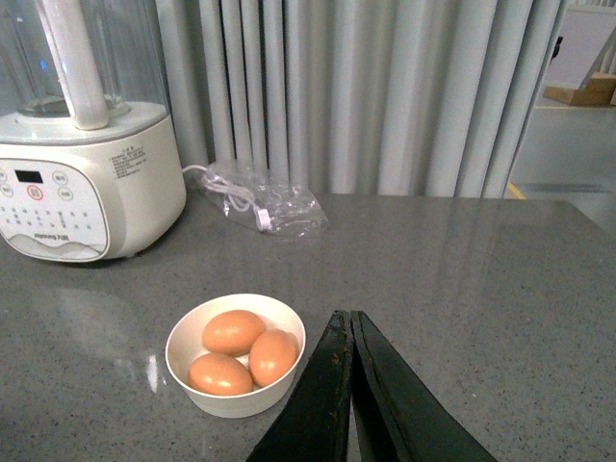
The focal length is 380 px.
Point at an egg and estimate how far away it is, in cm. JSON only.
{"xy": [232, 331], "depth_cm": 35.2}
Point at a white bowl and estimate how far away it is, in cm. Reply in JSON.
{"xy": [185, 346], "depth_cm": 34.6}
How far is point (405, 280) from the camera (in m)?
0.49
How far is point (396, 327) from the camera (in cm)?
41.4
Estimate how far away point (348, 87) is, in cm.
63.2
